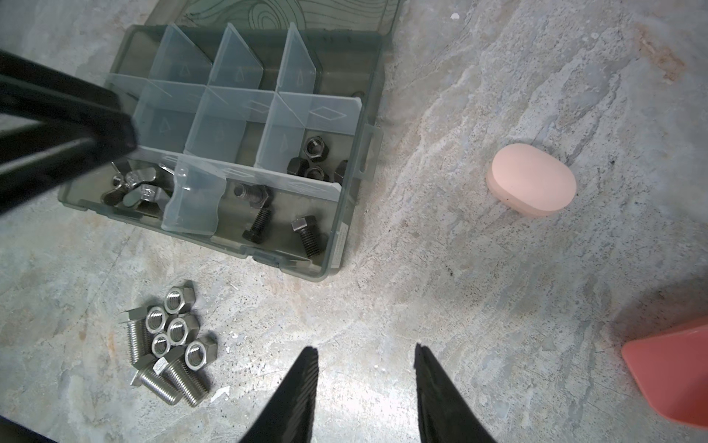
Input: To reach the silver nut seen at [180, 294] from the image centre, should the gripper move towards or away from the image's left edge?
Output: Towards
Input: If the silver nut seen at [180, 294] tows the black nut seen at [298, 165] behind it, which way is the pair heading in the image, left or right?
Output: Left
Input: If a horizontal line sweeps down the photo from its top edge, which would it touch first, the silver nut seen at [180, 294] or the black nut seen at [298, 165]?
Output: The black nut
